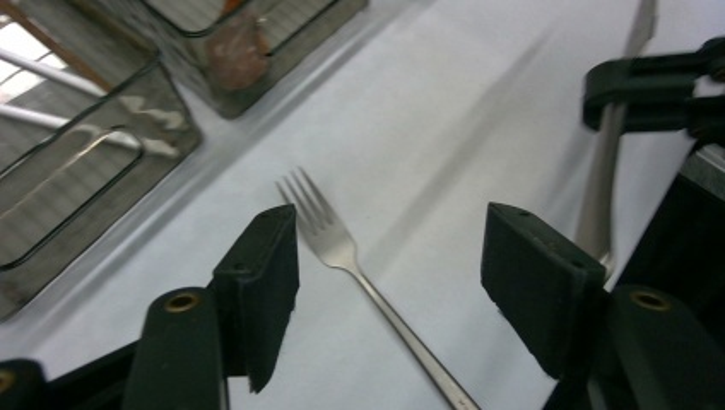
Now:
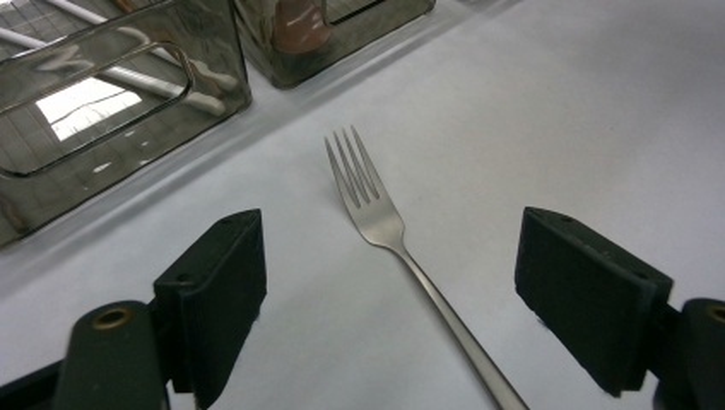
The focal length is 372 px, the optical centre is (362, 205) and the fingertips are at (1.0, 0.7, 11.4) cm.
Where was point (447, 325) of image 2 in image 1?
[395, 329]
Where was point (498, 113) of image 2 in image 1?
[435, 119]
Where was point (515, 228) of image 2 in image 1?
[450, 233]
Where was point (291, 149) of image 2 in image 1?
[248, 183]
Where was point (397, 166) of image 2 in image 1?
[346, 188]
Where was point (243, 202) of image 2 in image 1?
[213, 243]
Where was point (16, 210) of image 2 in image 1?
[14, 289]
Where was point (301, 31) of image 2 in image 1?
[240, 69]
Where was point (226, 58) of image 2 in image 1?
[168, 99]
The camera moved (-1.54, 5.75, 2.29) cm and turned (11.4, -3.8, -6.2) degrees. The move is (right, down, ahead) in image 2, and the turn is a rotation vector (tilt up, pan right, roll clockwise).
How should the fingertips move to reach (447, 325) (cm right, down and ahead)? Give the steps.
Same point in image 1: (395, 329)
Lens distortion: small
Corrected for the turn = (395, 329) rotated by (-11.4, 3.8, 6.2) degrees = (405, 424)
Shift in y = 424 - 325 = 99 px
Pixels from centre = 424 - 205 = 219 px
Depth = (focal length * move down - pixels from centre * move ahead) / shift = (372 * 5.75 - 219 * 2.29) / 99 = (2139 - 501.51) / 99 = 1637.49 / 99 = 16.5 cm
Right of the camera = (x - centre x) * depth / focal length = (447 - 362) * 16.5 / 372 = 3.8 cm
Down from the camera = (y - centre y) * depth / focal length = (325 - 205) * 16.5 / 372 = 5.3 cm
From the fingertips = (right, down, depth) - fingertips = (3.8, 5.3, 16.5) - (1.0, 0.7, 11.4) = (2.8, 4.6, 5.1) cm
If I closed now, would that point be between the fingertips? no
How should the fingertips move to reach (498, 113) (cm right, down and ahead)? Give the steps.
Same point in image 1: (435, 119)
Lens distortion: small
Corrected for the turn = (435, 119) rotated by (-11.4, 3.8, 6.2) degrees = (464, 203)
Shift in y = 203 - 113 = 90 px
Pixels from centre = 203 - 205 = -2 px
Depth = (focal length * move down - pixels from centre * move ahead) / shift = (372 * 5.75 - (-2) * 2.29) / 90 = (2139 - (-4.58)) / 90 = 2143.58 / 90 = 23.8 cm
Right of the camera = (x - centre x) * depth / focal length = (498 - 362) * 23.8 / 372 = 8.7 cm
Down from the camera = (y - centre y) * depth / focal length = (113 - 205) * 23.8 / 372 = -5.9 cm
From the fingertips = (right, down, depth) - fingertips = (8.7, -5.9, 23.8) - (1.0, 0.7, 11.4) = (7.7, -6.6, 12.4) cm
If I closed now, would that point be between the fingertips? no
